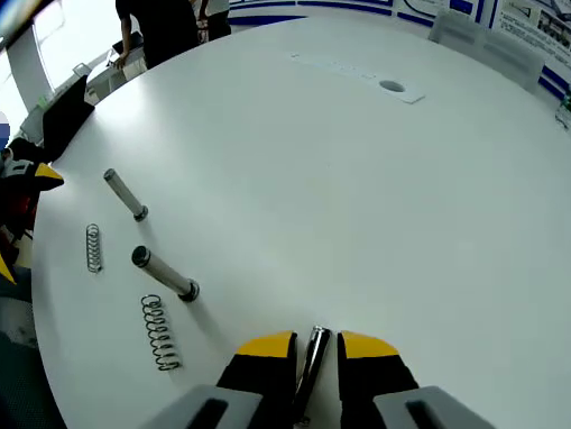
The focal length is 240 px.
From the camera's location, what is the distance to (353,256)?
0.153 m

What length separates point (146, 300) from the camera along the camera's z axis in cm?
15.0

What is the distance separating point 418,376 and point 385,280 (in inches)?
2.70

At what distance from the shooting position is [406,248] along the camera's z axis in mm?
150

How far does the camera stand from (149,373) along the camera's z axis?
0.118 m

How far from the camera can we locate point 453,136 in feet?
0.718

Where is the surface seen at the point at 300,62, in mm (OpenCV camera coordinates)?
(18, -278, 370)

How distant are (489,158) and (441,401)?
0.273m

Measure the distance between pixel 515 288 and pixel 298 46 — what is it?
0.573 metres

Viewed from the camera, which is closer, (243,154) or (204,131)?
(243,154)

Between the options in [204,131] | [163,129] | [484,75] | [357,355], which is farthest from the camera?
[484,75]

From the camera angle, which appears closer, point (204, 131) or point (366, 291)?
point (366, 291)

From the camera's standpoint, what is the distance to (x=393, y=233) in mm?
158

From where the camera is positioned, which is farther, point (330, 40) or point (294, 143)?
point (330, 40)

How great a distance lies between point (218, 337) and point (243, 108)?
0.259 meters

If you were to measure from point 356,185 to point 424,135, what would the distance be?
0.120 meters

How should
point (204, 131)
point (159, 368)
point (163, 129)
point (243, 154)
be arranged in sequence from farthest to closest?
point (163, 129)
point (204, 131)
point (243, 154)
point (159, 368)

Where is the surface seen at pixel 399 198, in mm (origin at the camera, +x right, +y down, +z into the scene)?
(92, -14, 175)

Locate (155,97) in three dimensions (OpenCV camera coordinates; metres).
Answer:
(-0.262, -0.227, 0.374)

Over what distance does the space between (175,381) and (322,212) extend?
0.162 meters

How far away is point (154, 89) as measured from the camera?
408 millimetres

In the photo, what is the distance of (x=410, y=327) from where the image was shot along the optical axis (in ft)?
0.391

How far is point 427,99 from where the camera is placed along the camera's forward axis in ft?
0.889
